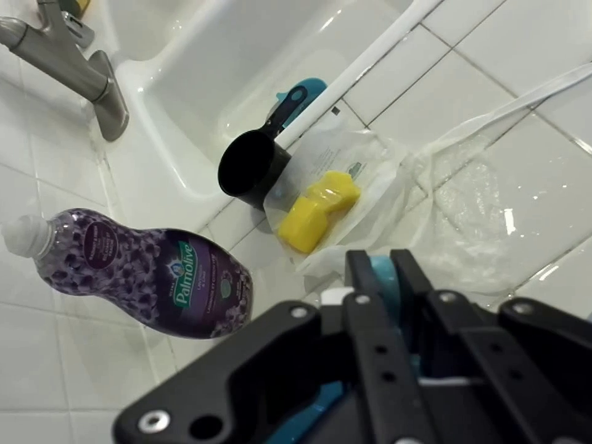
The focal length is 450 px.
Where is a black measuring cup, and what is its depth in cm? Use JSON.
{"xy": [255, 159], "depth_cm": 49.6}
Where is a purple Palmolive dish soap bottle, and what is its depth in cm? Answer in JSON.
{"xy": [160, 272], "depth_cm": 39.1}
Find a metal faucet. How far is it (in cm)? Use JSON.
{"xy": [44, 45], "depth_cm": 70.9}
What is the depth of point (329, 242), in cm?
43.4
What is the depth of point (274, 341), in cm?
10.8
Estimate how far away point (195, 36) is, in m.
0.798
